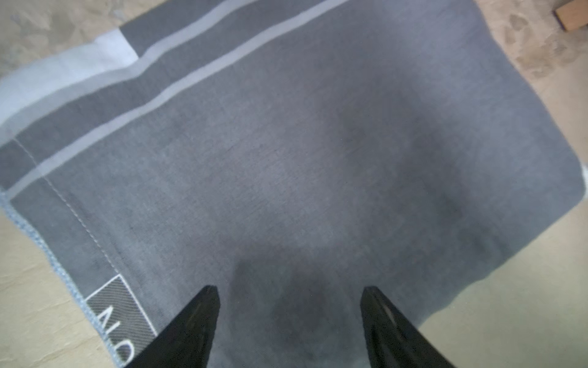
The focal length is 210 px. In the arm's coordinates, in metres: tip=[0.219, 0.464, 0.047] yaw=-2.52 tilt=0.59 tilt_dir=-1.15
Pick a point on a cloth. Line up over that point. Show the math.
Cloth: at (291, 154)
Where the gripper would land: (285, 278)
Offset right in the image: about 0.003 m
Offset up in the image: about 0.071 m
Image right, in the arm's axes = (cos(yaw), sin(yaw)) = (cos(-2.52), sin(-2.52)) = (-0.813, -0.582)
Image up, in the arm's axes = (-sin(yaw), cos(yaw)) = (0.582, -0.813)
Move = offset right * image right + offset up * image up = 0.003 * (-0.813, -0.582) + 0.071 * (0.582, -0.813) = (0.039, -0.059) m
Goal = tip + move = (0.219, 0.464) + (0.039, -0.059) = (0.258, 0.405) m
Distance to move = sqrt(0.039^2 + (-0.059)^2) = 0.071 m
Already lined up (within 0.02 m)? 0.071 >= 0.02, so no
